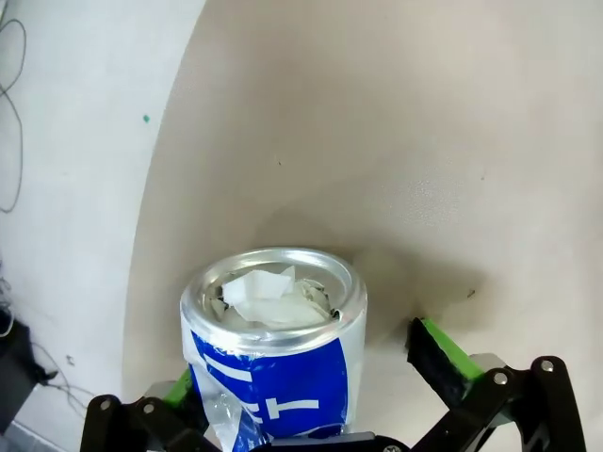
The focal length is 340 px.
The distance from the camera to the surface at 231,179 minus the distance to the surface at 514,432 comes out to -0.06 m.
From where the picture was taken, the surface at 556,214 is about 0.11 m away.
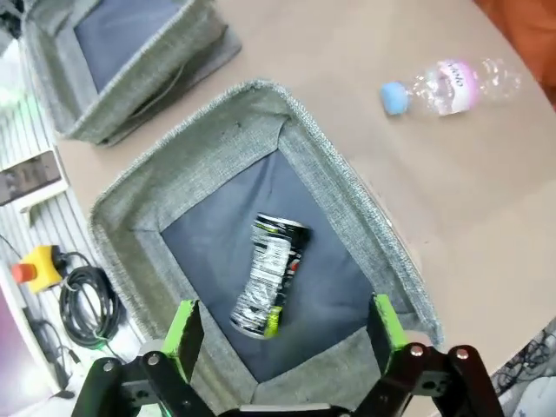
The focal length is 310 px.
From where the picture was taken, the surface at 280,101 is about 0.26 m away.
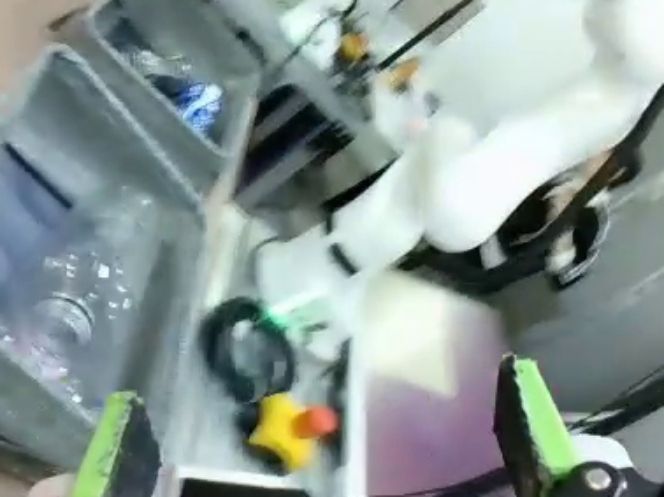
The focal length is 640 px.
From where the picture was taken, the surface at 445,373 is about 1.15 m away.
